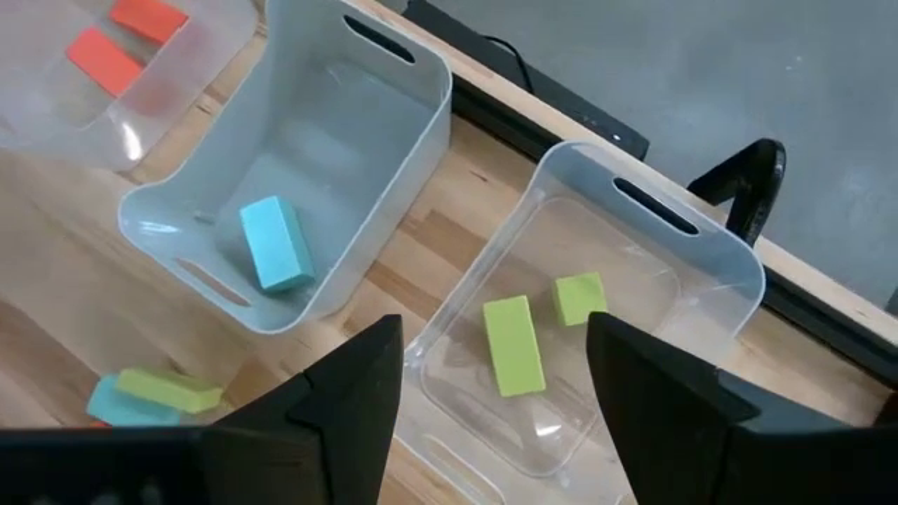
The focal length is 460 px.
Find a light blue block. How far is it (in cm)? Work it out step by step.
Pixel: (272, 230)
Edge pixels: (262, 199), (290, 286)
Size in the image = sqrt((290 - 262)^2 + (286 - 199)^2) = 91 px
Real size: about 6.5 cm
Depth = focal length * real size / size in the image = 460 * 6.5 / 91 = 32.9 cm
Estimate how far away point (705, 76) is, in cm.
123.6
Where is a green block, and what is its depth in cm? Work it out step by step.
Pixel: (515, 359)
Edge pixels: (503, 299), (524, 393)
Size in the image = sqrt((524 - 503)^2 + (393 - 299)^2) = 96 px
Real size: about 6.0 cm
Depth = focal length * real size / size in the image = 460 * 6.0 / 96 = 28.8 cm
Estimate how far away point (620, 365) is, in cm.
8.7
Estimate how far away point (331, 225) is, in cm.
34.4
